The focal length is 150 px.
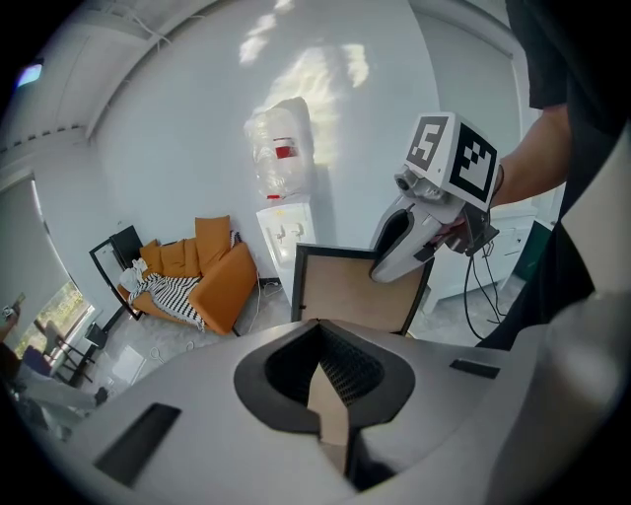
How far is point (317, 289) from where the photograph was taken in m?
0.183

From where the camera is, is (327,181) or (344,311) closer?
(344,311)

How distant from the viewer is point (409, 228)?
0.140m

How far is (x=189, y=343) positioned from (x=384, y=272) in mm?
1627

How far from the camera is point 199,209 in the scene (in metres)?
1.116

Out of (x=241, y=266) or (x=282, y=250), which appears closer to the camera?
(x=282, y=250)

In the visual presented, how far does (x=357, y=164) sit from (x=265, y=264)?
1161 mm

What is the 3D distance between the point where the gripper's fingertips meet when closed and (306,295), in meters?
0.078

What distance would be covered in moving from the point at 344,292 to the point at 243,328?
1253 mm

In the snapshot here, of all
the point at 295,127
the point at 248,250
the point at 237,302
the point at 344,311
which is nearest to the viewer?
the point at 344,311

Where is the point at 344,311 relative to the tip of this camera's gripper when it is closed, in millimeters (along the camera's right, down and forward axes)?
(31, 31, 83)

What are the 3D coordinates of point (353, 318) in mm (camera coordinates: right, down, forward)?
(53, 98, 198)

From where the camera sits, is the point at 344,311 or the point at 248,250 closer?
the point at 344,311

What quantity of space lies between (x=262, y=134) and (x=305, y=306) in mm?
804

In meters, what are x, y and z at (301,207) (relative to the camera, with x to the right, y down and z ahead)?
(-0.078, -0.223, 0.773)

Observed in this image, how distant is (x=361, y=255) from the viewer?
17.2cm

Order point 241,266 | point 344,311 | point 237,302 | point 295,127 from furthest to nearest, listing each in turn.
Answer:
point 241,266 → point 237,302 → point 295,127 → point 344,311

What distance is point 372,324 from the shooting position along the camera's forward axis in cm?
20.3

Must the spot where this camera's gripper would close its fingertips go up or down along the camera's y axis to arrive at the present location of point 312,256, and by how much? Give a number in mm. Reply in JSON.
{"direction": "up", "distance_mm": 45}

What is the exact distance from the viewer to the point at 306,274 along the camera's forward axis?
6.97 inches

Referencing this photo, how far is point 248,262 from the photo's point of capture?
1276 mm

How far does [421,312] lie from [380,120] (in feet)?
4.641

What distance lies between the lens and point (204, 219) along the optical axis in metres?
1.106

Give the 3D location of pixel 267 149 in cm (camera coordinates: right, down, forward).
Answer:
(-24.1, -50.2, 64.7)

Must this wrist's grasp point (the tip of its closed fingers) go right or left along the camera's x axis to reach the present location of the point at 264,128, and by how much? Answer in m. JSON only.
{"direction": "left", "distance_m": 0.258}

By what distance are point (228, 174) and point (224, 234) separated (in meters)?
0.475

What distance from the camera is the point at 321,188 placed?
3.344 ft
